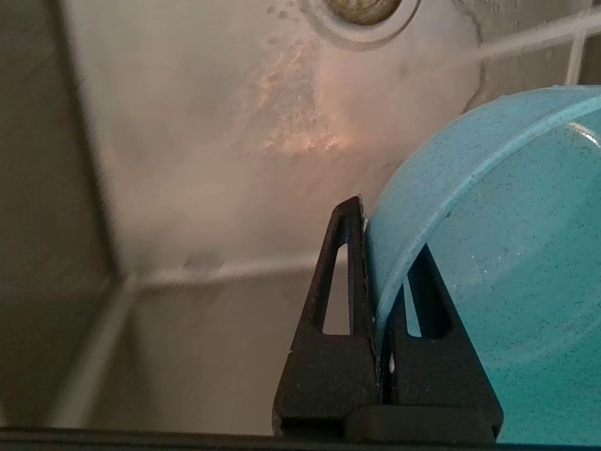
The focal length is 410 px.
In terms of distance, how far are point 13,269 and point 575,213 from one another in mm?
275

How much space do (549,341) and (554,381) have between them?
0.017 m

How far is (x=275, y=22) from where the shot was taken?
34.4cm

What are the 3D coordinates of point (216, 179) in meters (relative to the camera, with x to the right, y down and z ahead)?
(-0.076, -0.043, 0.384)

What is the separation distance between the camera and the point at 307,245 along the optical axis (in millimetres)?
418

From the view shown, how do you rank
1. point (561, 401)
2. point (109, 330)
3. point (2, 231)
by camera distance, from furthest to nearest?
point (109, 330)
point (2, 231)
point (561, 401)

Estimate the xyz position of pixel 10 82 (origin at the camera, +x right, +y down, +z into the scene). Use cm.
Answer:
(-16.4, -8.1, 24.2)

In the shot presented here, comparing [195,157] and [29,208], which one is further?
[195,157]

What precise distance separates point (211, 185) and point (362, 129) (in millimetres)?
153

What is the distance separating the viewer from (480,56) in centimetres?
38.7

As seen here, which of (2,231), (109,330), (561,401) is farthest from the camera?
(109,330)

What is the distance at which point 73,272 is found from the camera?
29.3 centimetres

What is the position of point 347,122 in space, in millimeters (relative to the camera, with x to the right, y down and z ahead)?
(46, -98, 386)

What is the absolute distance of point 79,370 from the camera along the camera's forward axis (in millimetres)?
261

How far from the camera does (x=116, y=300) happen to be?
34.2cm

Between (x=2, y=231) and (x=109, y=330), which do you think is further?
(x=109, y=330)

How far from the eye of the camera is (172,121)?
35.7cm

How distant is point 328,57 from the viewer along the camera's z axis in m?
0.362

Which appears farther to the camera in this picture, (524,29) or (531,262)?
(524,29)

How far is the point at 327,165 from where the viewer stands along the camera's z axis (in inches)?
15.59

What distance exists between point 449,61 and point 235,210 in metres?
0.251

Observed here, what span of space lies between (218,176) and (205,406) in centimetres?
20.7

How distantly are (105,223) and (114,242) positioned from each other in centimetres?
2.1
